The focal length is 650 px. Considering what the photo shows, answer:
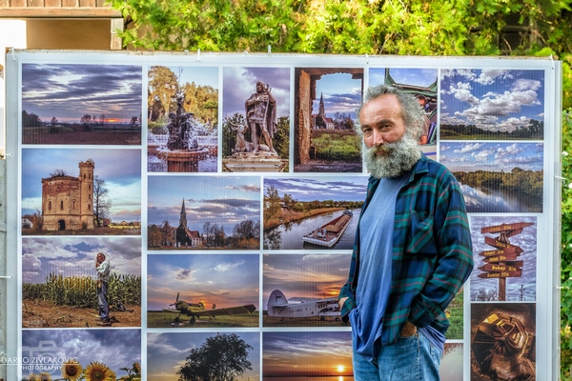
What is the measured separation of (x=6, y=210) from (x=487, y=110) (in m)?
3.10

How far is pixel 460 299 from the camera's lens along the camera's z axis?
165 inches

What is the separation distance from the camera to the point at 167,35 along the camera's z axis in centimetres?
689

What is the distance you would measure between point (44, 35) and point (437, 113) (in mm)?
6324

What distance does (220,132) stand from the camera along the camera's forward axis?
407 centimetres

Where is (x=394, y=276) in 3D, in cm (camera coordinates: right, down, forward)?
(47, 38, 284)

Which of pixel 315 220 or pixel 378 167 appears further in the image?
pixel 315 220

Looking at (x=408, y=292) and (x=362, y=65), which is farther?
(x=362, y=65)

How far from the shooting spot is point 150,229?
4055 millimetres

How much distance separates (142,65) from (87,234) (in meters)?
1.12

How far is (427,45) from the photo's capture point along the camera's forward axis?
6809mm

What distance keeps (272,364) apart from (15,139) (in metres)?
2.13

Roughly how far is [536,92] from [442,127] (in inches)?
25.8

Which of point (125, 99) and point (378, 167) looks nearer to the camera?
point (378, 167)

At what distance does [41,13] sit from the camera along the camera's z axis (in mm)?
8133

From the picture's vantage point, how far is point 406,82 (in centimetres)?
411

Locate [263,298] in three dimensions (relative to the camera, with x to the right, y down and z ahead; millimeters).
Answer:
(-142, 686, 4102)

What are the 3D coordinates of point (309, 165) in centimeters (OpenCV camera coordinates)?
(15, -16, 411)

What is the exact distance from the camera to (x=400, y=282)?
2.85 meters

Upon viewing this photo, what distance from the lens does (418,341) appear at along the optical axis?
2850 mm

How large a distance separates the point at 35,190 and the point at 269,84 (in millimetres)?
1599
